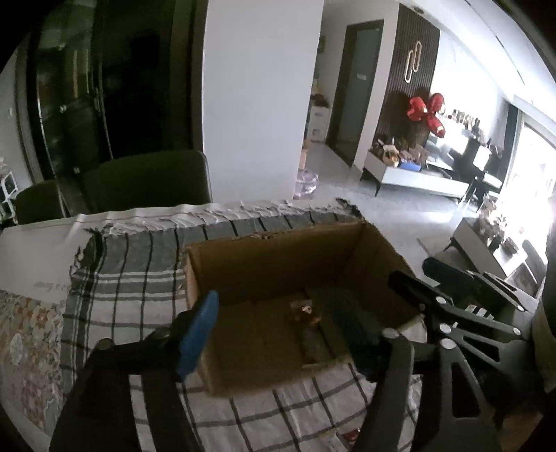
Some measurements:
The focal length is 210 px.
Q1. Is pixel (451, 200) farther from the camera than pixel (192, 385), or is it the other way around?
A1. pixel (451, 200)

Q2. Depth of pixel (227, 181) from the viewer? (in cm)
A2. 128.7

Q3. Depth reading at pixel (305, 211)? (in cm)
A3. 51.8

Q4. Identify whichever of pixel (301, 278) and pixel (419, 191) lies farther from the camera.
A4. pixel (419, 191)

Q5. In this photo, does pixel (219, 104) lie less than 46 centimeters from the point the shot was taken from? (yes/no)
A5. No.

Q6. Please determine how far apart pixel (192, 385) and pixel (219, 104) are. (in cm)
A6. 116.9

